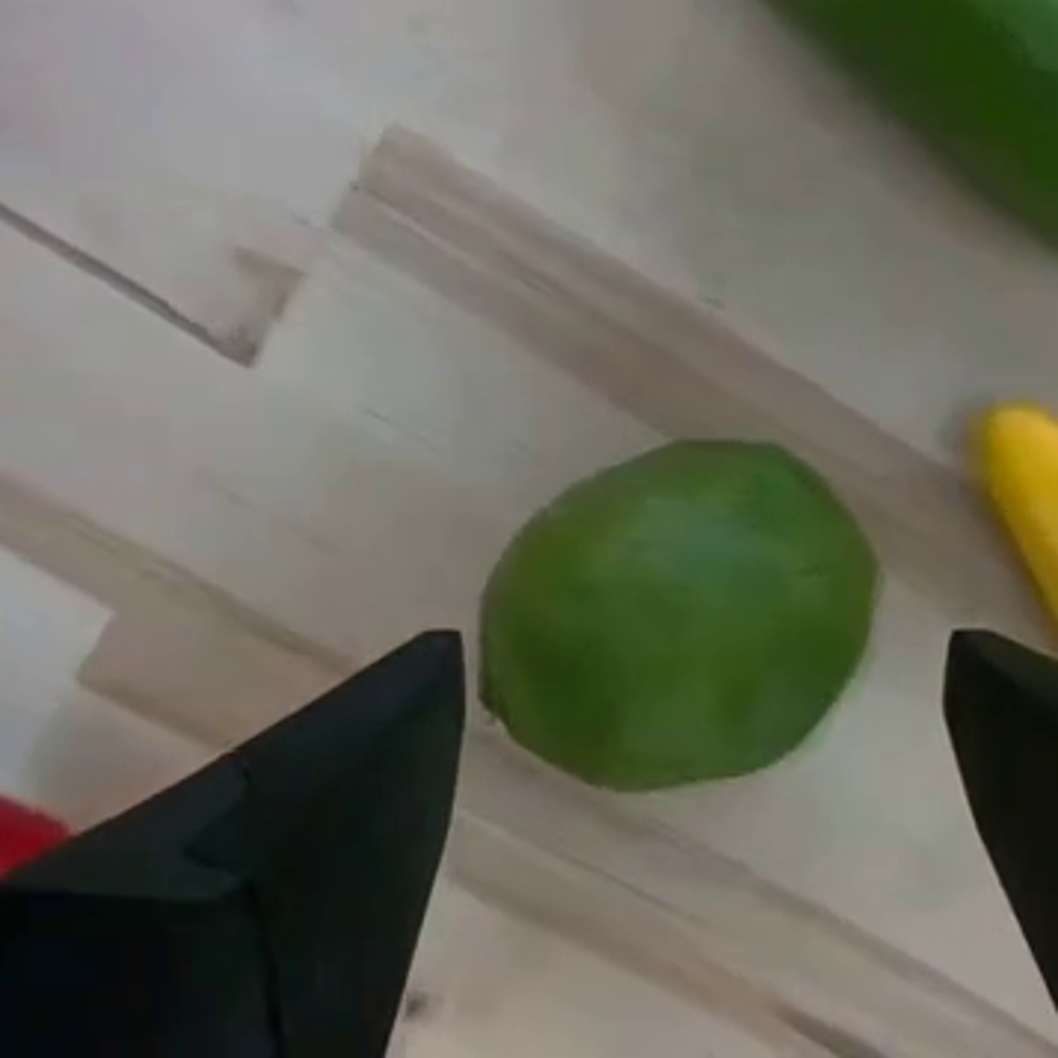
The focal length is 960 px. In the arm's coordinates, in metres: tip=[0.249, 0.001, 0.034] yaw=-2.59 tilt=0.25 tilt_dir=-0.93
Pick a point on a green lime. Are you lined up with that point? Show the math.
Green lime: at (680, 594)
Spot straight below the gripper: (727, 675)
Error right in the picture ≈ -0.006 m
Error up in the picture ≈ 0.009 m
Picture right, in the arm's axes = (cos(yaw), sin(yaw)) = (cos(-2.59), sin(-2.59)) = (-0.852, -0.524)
Picture up, in the arm's axes = (-sin(yaw), cos(yaw)) = (0.524, -0.852)
Move = error right × picture right + error up × picture up = -0.006 × (-0.852, -0.524) + 0.009 × (0.524, -0.852) = (0.010, -0.005) m
Goal = tip + move = (0.249, 0.001) + (0.010, -0.005) = (0.259, -0.004) m
Distance to move = √(0.010² + (-0.005)²) = 0.011 m
Lined up (within 0.02 m)? 0.011 < 0.02, so yes
